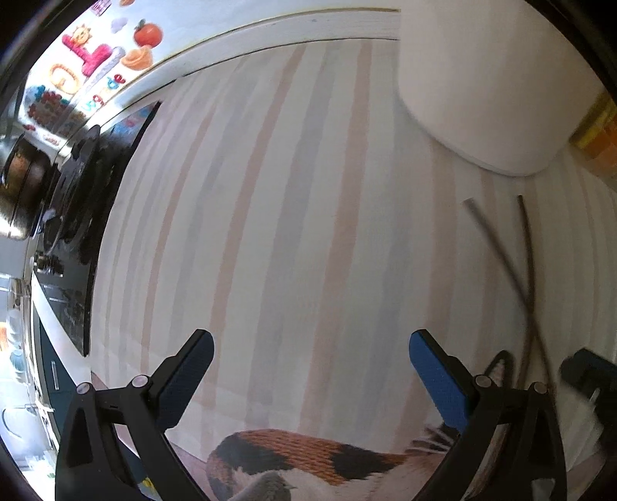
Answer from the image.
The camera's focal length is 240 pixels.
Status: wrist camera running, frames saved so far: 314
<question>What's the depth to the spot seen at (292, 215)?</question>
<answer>183 mm</answer>
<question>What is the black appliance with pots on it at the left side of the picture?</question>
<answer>a stove</answer>
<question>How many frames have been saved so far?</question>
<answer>314 frames</answer>
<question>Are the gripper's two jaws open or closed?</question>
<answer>open</answer>
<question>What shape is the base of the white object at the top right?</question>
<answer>rounded</answer>
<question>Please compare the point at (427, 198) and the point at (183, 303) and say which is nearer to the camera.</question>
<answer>the point at (427, 198)</answer>
